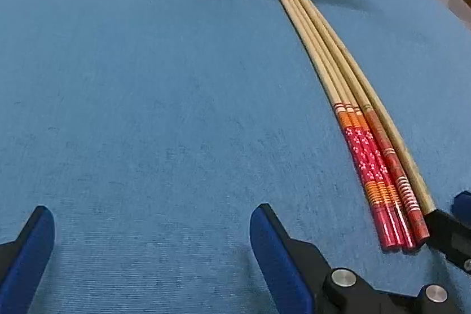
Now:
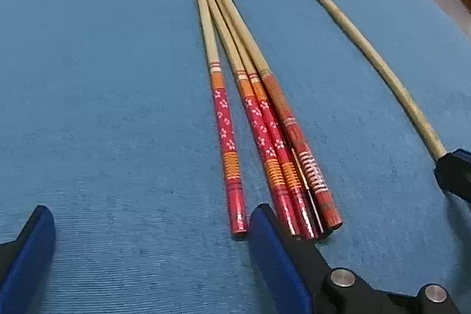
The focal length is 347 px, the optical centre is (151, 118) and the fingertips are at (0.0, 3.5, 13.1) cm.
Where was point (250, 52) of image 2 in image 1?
[353, 87]
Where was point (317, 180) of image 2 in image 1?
[412, 200]
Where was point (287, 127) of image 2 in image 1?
[388, 155]
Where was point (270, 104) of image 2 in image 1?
[373, 134]
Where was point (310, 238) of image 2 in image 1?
[404, 248]
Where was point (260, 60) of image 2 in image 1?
[364, 95]
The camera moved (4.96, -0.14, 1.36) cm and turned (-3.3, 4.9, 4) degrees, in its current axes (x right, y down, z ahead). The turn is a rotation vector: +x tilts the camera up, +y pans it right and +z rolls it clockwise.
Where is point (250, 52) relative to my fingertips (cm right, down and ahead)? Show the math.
In image 1: (353, 87)
Lens distortion: too large to triangulate
Depth: about 17.6 cm
Right of the camera: about 5.2 cm
Down from the camera: about -3.5 cm
From the fingertips = (right, down, depth) - fingertips = (5.2, -3.5, 17.6) - (0.0, 3.5, 13.1) = (5.2, -7.0, 4.5) cm
Between the fingers? no
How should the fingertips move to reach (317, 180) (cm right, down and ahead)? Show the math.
In image 1: (412, 200)
Lens distortion: too large to triangulate
Depth: about 12.4 cm
Right of the camera: about 6.6 cm
Down from the camera: about 2.4 cm
From the fingertips = (right, down, depth) - fingertips = (6.6, 2.4, 12.4) - (0.0, 3.5, 13.1) = (6.6, -1.1, -0.7) cm
Between the fingers? no
